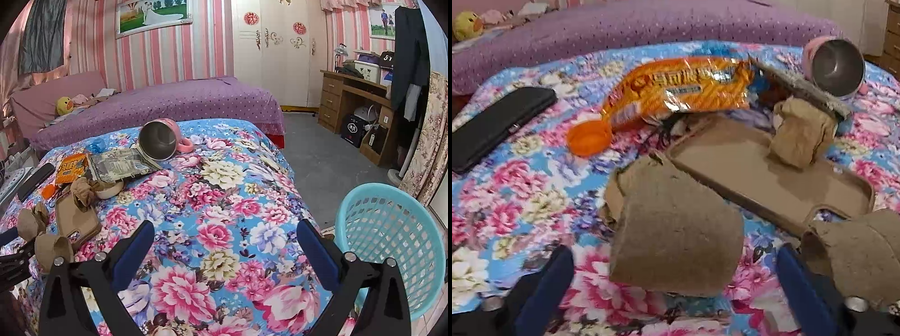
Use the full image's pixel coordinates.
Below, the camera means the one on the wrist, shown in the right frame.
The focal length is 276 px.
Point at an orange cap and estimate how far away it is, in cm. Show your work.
Pixel: (589, 138)
Edges: (567, 146), (612, 129)
Apparent size = sqrt((612 - 567)**2 + (146 - 129)**2) = 48 px
True size ~ 4.1 cm
Distance from the camera = focal length * true size / apparent size = 276 * 4.1 / 48 = 23.6 cm
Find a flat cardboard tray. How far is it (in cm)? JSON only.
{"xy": [763, 176], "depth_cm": 18.7}
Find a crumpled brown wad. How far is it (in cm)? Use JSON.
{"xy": [803, 131], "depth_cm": 16.8}
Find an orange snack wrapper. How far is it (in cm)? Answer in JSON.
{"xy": [682, 91], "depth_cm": 22.4}
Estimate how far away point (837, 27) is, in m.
0.865
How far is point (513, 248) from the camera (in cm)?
14.7
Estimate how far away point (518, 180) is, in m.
0.196
